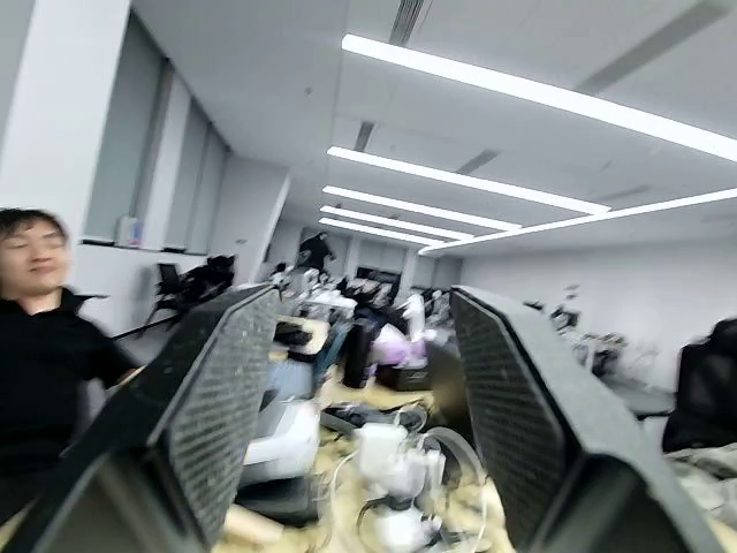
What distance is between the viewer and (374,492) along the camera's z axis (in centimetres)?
56.4

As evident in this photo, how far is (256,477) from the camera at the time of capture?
1.680ft

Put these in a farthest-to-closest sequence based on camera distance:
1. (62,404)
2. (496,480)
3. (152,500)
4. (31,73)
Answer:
(31,73)
(62,404)
(496,480)
(152,500)

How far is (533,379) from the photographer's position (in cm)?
6.0

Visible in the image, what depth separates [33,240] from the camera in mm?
838

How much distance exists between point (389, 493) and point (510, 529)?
1.820ft

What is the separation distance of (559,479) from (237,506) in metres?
0.555

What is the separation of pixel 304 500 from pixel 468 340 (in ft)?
1.780

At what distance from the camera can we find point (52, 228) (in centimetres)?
87.3

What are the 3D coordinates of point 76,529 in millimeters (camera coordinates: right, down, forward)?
(-35, 30, 42)

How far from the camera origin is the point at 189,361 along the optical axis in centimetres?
6.1

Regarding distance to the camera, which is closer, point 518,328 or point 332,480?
point 518,328

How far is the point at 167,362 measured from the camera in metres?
0.062

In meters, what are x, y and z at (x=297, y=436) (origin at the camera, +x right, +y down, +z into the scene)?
(-0.104, 0.232, 0.536)

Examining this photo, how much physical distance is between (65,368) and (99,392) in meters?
0.110

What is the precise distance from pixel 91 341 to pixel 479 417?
3.764 ft

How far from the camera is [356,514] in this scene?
1.781ft

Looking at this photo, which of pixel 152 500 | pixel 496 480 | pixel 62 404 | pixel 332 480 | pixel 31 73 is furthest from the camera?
pixel 31 73

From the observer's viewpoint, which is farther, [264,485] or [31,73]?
[31,73]

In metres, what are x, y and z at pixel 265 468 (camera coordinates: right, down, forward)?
(-0.146, 0.268, 0.511)

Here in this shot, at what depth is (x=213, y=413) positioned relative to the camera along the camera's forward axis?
6.5cm

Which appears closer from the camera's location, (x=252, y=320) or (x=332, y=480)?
(x=252, y=320)

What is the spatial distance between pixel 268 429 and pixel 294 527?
137 millimetres
